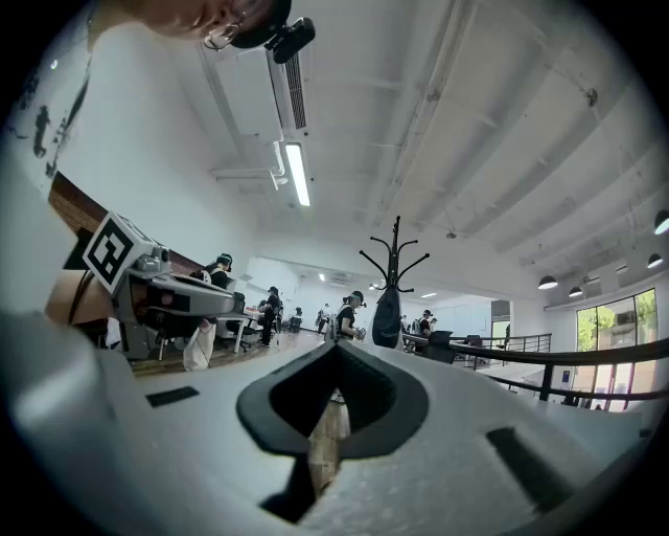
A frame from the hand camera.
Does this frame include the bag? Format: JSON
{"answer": true}
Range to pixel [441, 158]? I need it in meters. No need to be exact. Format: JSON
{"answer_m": 1.8}
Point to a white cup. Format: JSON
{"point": null}
